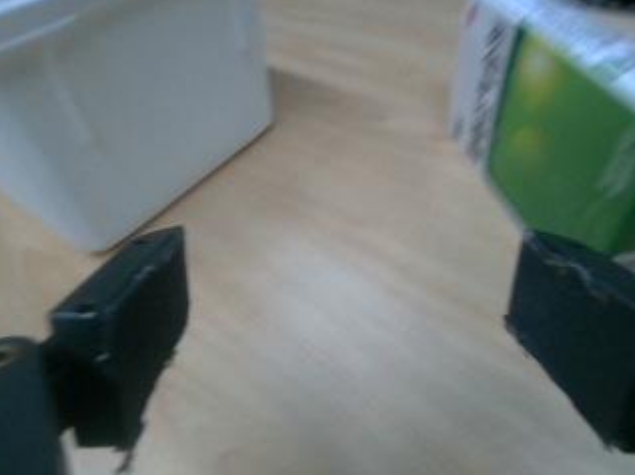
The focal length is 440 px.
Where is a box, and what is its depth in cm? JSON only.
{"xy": [591, 129], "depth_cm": 15.9}
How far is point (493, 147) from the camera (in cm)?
23.1
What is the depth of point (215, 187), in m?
0.273
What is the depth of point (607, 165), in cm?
15.6
